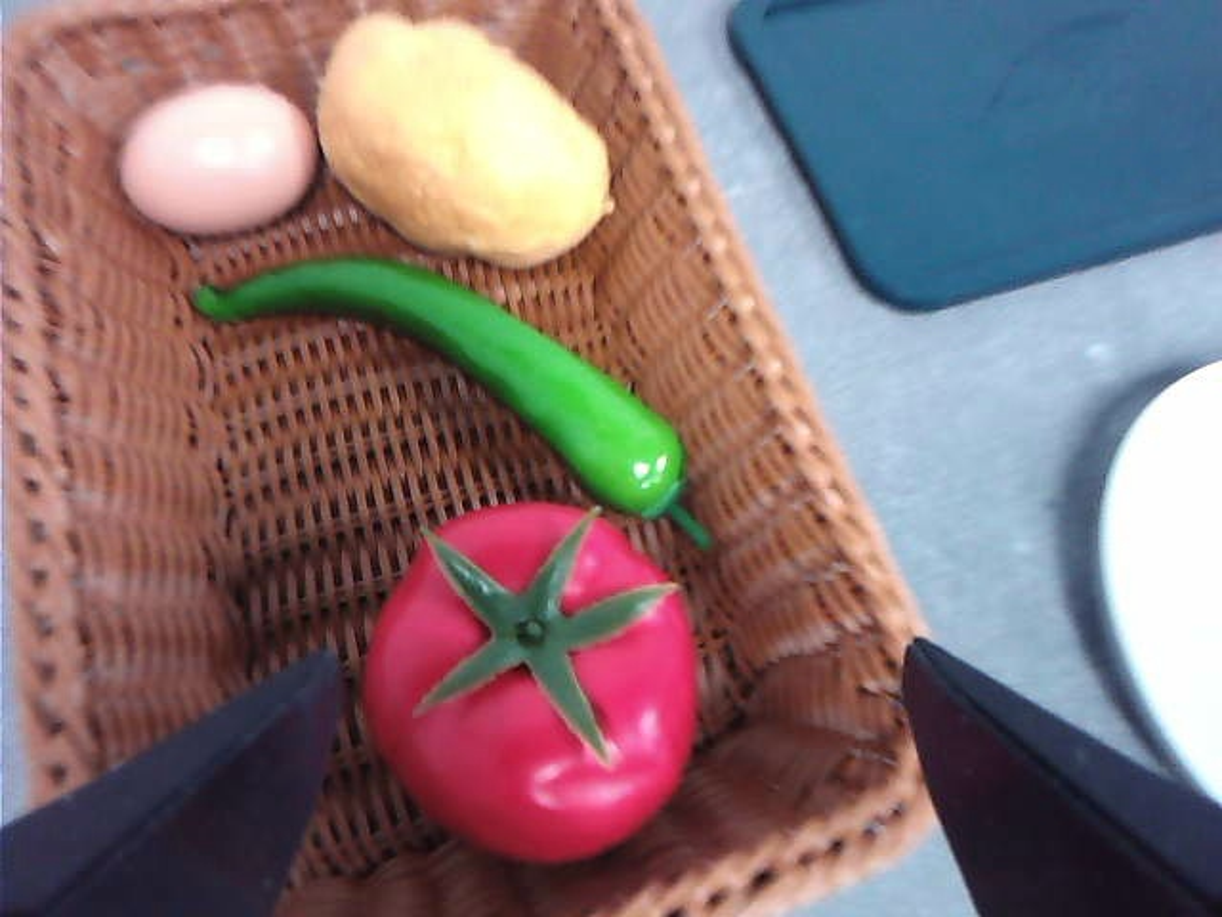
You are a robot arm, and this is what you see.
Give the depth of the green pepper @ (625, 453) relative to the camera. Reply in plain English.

The green pepper @ (625, 453) sits about 24.6 cm away.

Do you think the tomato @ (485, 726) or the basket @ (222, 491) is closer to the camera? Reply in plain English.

The tomato is in front.

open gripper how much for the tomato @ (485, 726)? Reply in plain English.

7.7 cm

